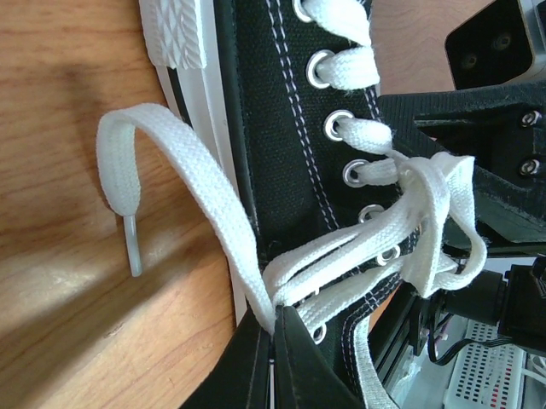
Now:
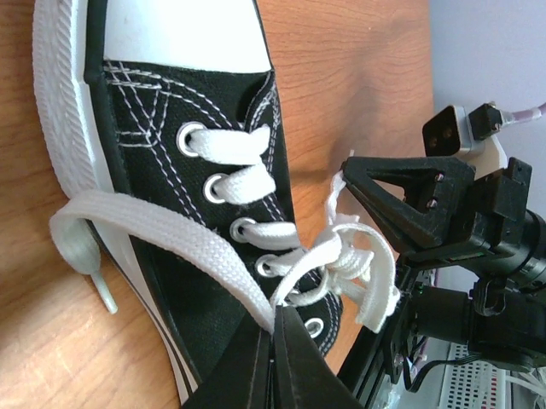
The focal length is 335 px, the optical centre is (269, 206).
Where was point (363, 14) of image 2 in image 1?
out of view
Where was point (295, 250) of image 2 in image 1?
[388, 160]
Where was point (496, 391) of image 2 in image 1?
[509, 381]
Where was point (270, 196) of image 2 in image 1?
[371, 90]
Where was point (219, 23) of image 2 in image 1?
out of view
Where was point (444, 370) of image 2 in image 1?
[457, 355]
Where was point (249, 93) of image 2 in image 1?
out of view
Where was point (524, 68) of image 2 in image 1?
out of view
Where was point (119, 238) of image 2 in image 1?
[213, 109]
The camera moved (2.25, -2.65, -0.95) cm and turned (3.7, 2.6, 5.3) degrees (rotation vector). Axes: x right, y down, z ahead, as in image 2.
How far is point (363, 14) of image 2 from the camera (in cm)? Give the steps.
In image 1: out of view, so can't triangulate
Depth by eye ≈ 29.0 cm
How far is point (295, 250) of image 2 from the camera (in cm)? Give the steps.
In image 1: (388, 160)
Lens distortion: small
Corrected for the turn = (388, 160) rotated by (-3.7, -2.6, -5.3) degrees = (367, 173)
Disparity in y = 173 - 250 = -77 px
Pixels from centre = 173 - 206 = -33 px
Depth = (focal length * move down - pixels from centre * move ahead) / disparity = (335 * (-2.65) - (-33) * (-0.95)) / (-77) = (-887.75 - 31.35) / (-77) = -919.1 / (-77) = 11.9 cm
